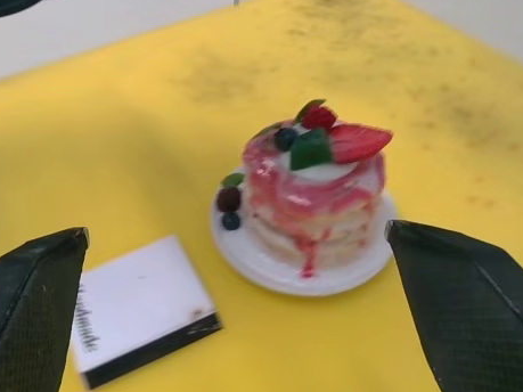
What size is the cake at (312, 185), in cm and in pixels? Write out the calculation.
Physical size ≈ 9.0 cm
Edges: (271, 256), (349, 123)
Apparent size = √((349 - 271)² + (256 - 123)²) = 154 px
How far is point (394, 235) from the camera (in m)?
0.102
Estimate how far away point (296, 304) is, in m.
0.275
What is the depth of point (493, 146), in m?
0.347
